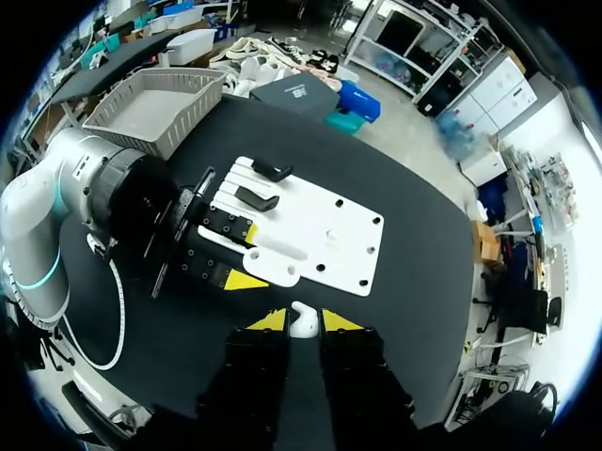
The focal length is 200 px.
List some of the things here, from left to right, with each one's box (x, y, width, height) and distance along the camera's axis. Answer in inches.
1. white board with holes: [211, 157, 173, 139]; 12.7 in
2. white shoe: [233, 80, 23, 18]; 25.2 in
3. blue box: [339, 81, 42, 42]; 40.5 in

